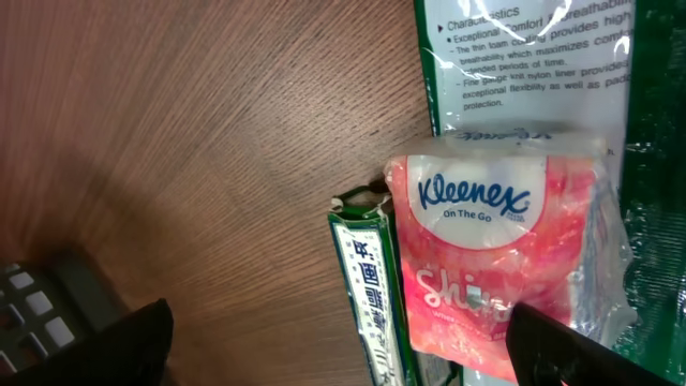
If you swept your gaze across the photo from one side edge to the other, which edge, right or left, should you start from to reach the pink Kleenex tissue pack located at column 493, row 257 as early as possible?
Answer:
right
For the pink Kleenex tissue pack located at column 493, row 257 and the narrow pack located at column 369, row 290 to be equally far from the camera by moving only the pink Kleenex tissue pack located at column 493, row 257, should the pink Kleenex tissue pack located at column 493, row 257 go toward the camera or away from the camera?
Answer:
away from the camera
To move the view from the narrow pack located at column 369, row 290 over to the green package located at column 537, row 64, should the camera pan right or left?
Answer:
right
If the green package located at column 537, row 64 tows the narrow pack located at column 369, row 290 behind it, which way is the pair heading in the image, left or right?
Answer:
right
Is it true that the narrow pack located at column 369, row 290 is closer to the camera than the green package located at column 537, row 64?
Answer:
no
